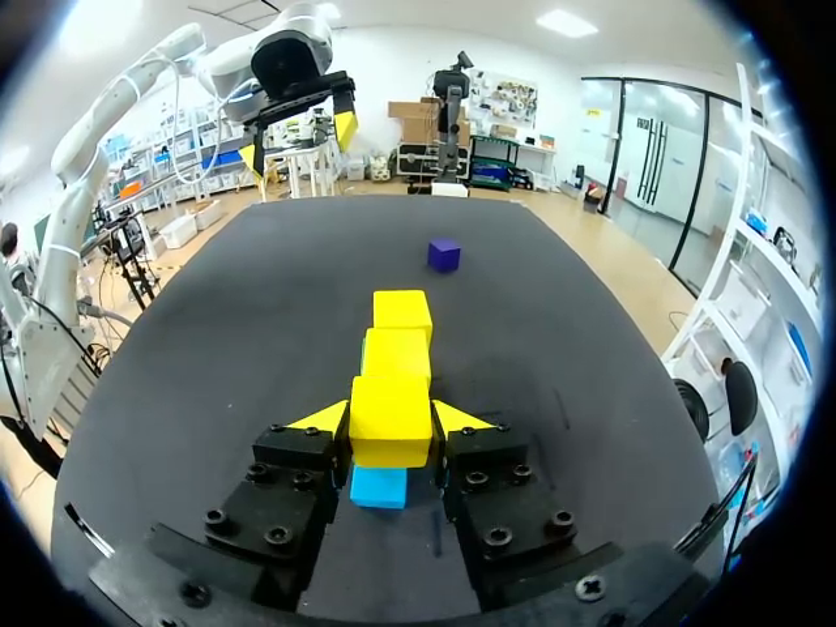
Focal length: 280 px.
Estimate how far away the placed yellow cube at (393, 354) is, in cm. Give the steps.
True span: about 2.9 cm
Edges: (363, 351), (429, 359)
Span in the image = sqrt((429 - 363)^2 + (359 - 351)^2) = 66 px
Depth = focal length * true span / span in the image = 280 * 2.9 / 66 = 12.3 cm
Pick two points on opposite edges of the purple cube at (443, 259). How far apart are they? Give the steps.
True span: about 4.2 cm
Edges: (442, 272), (445, 240)
Span in the image = sqrt((445 - 442)^2 + (272 - 240)^2) = 32 px
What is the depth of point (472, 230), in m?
0.45
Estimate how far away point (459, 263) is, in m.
0.35
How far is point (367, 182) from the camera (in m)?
3.50
